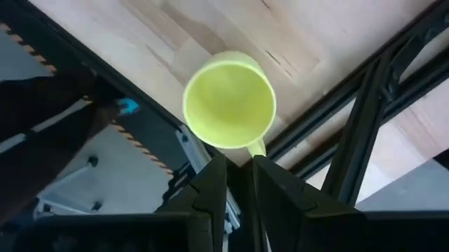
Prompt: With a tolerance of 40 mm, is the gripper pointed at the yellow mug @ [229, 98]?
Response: Yes.

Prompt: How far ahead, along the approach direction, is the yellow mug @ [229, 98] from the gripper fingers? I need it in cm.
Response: About 19.0 cm.

